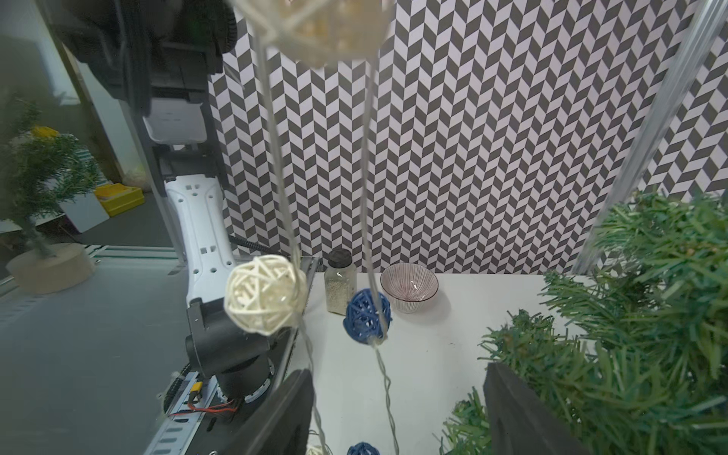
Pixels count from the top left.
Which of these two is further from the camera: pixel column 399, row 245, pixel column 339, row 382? pixel column 399, row 245
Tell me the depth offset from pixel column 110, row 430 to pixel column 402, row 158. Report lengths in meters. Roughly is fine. 0.25
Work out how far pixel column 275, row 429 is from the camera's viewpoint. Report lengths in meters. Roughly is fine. 0.07
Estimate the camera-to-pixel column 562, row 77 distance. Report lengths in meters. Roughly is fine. 0.50
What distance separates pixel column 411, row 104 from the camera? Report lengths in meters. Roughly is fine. 0.52
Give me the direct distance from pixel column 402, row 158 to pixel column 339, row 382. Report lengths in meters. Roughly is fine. 0.43
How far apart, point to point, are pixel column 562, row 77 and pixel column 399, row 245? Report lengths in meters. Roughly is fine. 0.47
